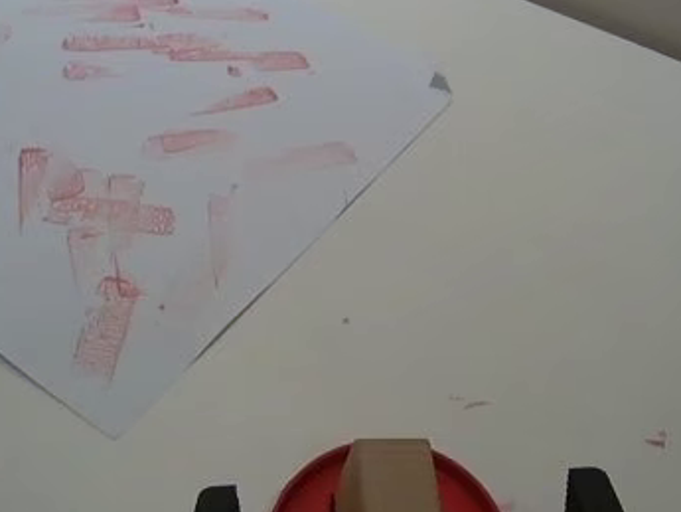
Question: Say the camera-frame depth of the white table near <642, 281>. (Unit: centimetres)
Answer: 28 centimetres

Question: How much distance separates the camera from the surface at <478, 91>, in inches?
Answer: 13 inches

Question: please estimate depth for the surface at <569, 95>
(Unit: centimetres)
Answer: 35 centimetres

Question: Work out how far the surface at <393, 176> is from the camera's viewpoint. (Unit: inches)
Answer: 12 inches

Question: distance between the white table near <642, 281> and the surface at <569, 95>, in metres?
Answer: 0.10 metres

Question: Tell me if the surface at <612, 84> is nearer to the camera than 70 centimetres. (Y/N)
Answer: Y

